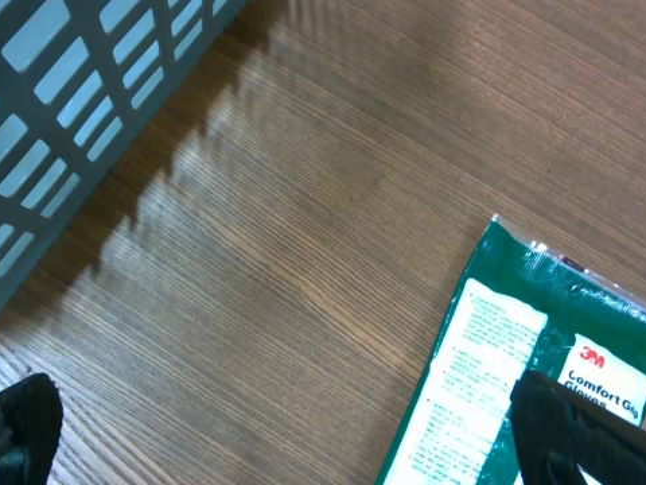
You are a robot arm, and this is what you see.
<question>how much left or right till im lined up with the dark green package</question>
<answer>15.4 centimetres to the right</answer>
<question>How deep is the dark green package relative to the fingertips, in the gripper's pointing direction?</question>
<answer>14.9 centimetres</answer>
